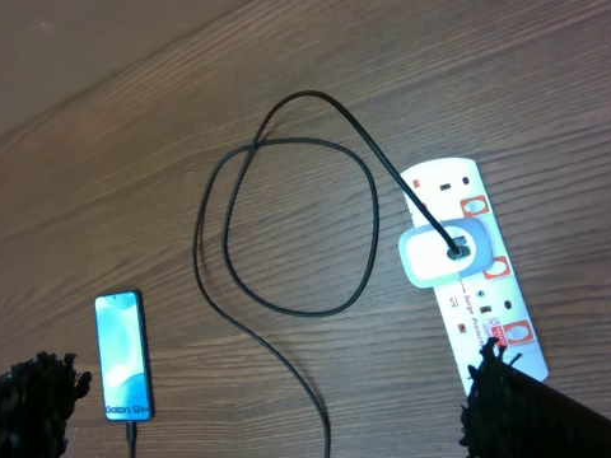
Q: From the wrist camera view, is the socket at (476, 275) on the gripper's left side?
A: nope
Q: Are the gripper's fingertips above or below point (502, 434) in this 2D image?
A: above
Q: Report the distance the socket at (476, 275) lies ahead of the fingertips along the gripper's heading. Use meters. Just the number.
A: 0.230
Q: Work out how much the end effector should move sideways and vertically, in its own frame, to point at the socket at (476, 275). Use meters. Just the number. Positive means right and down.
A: (0.169, 0.111)
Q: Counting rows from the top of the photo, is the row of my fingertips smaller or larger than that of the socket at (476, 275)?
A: larger
